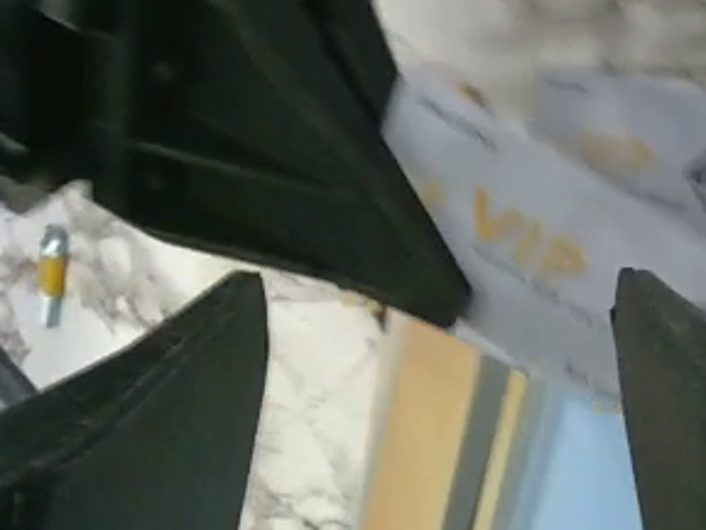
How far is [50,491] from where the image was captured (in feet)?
0.25

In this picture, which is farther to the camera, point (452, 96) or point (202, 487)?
point (452, 96)

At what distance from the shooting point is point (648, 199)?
26.8cm

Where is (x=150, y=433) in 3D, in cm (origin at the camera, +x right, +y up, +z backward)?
(-1.9, -1.6, -9.8)

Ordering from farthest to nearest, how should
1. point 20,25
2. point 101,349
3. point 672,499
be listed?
point 101,349 → point 20,25 → point 672,499

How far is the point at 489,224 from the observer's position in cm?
20.1

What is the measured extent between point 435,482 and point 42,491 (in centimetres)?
26.7

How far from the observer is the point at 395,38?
36.8 cm

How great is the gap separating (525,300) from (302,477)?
0.23 m

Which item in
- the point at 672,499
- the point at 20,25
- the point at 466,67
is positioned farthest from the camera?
the point at 466,67

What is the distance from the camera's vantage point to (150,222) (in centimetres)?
22.0

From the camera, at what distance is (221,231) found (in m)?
0.22

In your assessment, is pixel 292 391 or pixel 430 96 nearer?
pixel 430 96

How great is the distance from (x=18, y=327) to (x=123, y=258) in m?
0.16

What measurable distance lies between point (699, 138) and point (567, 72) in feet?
0.18

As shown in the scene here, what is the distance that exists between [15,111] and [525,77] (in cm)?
17.0

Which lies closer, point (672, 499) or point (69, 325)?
point (672, 499)

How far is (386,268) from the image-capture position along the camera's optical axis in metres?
0.21

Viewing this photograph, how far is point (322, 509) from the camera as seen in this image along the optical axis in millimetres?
402

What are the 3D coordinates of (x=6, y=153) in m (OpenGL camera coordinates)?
(-0.070, 0.023, -0.206)

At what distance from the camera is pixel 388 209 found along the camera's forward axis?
7.92 inches

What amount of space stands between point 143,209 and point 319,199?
40 millimetres

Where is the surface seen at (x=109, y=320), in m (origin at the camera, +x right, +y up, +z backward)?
(-0.134, -0.029, -0.564)
